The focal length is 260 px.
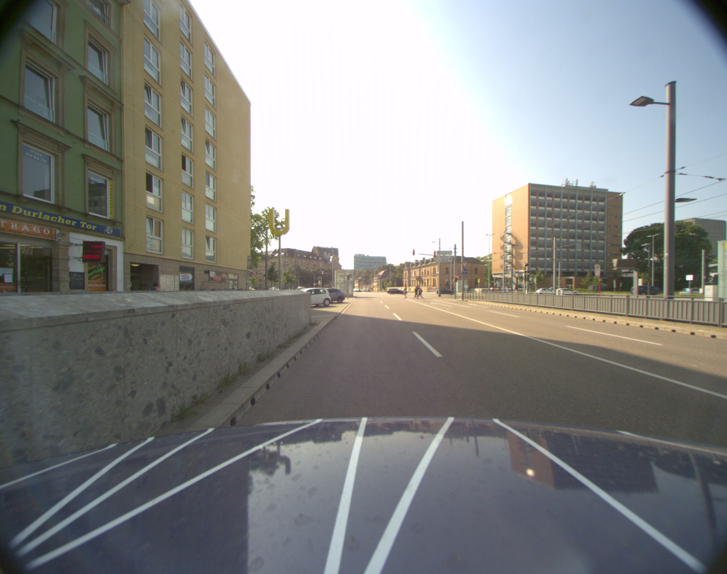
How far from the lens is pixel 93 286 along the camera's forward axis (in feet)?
41.9

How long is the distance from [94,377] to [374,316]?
12.5m

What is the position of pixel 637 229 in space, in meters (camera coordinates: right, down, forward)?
(79.35, -17.68, 74.37)

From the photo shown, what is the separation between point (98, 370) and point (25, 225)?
45.9 ft

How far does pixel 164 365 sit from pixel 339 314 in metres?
12.2

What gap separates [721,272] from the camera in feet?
51.8

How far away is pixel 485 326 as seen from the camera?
10.1 meters

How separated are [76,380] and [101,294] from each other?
16.1 meters

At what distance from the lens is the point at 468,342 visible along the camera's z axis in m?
7.47

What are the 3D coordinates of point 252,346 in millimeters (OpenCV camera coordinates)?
(-2066, 1040, 4669)

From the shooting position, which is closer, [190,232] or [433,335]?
[433,335]

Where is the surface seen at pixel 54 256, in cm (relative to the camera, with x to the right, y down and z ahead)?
(-1340, -143, 1102)

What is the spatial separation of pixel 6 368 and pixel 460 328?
32.3 ft

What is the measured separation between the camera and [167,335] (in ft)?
8.85

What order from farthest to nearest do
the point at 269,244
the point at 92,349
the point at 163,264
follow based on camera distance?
the point at 269,244 → the point at 163,264 → the point at 92,349

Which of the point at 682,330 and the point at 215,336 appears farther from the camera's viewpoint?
the point at 682,330

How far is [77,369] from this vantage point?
6.12ft

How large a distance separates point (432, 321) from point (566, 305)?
856 cm

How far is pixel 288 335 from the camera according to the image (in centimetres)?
687

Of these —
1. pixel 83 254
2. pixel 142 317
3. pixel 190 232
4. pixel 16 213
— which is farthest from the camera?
pixel 190 232

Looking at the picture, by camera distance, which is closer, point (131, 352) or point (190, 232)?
point (131, 352)

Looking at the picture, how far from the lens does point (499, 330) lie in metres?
9.04

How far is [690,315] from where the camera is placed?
28.9ft
